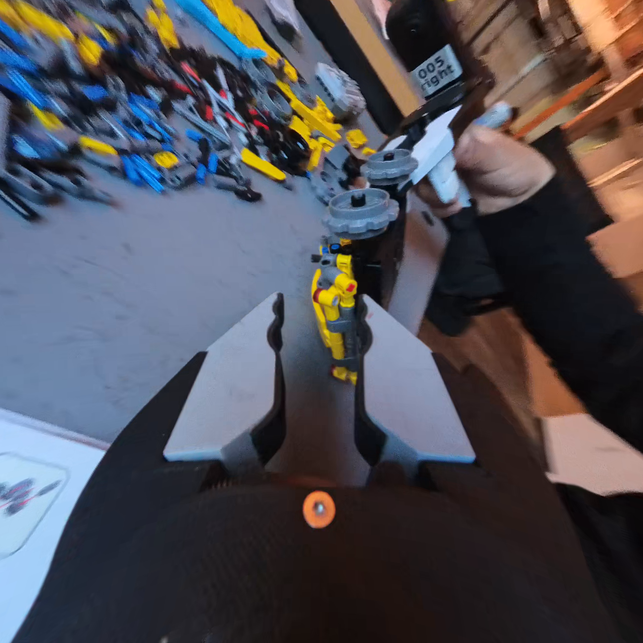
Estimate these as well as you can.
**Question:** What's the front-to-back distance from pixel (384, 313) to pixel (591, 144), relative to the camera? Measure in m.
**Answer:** 4.672

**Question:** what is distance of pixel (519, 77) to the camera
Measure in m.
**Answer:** 4.939

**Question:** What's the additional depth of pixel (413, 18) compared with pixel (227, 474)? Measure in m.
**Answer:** 0.159

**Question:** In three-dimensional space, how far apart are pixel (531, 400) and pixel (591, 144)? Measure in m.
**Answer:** 5.122

